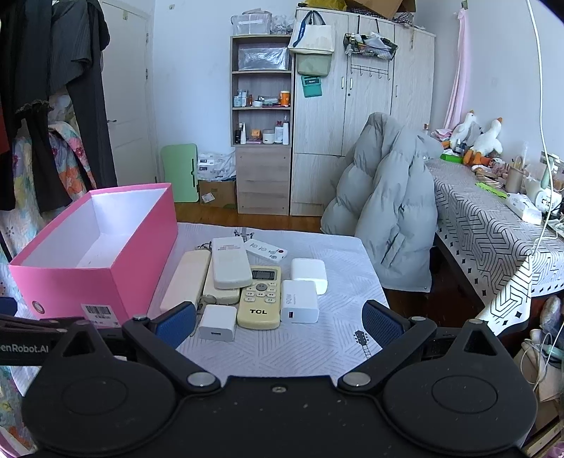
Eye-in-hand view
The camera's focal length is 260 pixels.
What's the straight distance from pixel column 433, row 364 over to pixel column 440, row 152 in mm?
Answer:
About 1174 millimeters
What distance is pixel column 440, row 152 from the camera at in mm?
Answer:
About 931 millimeters
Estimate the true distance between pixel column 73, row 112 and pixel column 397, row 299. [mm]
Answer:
About 1770 millimeters
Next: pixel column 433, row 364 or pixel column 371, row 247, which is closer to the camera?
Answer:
Pixel column 433, row 364
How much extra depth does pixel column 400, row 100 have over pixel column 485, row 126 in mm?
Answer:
About 568 millimeters
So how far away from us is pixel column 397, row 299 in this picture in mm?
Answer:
About 1128 millimeters
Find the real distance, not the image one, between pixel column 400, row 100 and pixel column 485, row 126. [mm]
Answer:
About 769 millimeters
